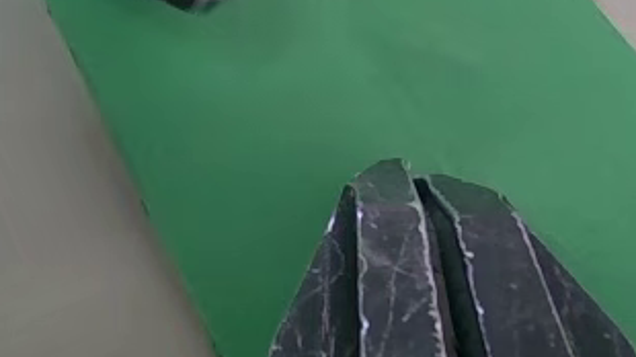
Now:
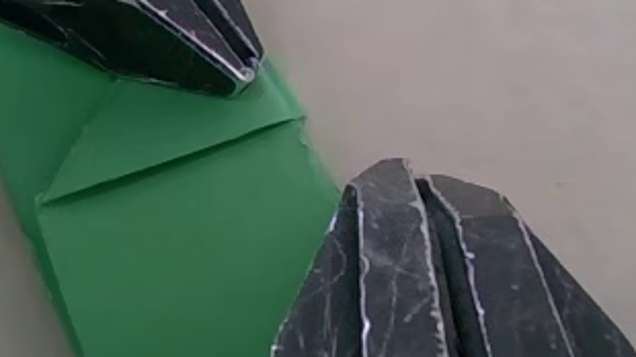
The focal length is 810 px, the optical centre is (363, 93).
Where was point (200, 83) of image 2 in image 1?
moved
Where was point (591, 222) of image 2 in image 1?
out of view
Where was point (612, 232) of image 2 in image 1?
out of view
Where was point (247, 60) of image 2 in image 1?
moved
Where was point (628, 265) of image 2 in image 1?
out of view
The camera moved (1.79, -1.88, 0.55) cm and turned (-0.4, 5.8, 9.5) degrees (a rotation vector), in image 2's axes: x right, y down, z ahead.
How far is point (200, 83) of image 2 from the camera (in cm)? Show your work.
Match in image 1: it moved, so can't triangulate
Depth by eye ≈ 10.8 cm
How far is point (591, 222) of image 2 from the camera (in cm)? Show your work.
Match in image 1: out of view, so can't triangulate
Depth by eye ≈ 11.6 cm
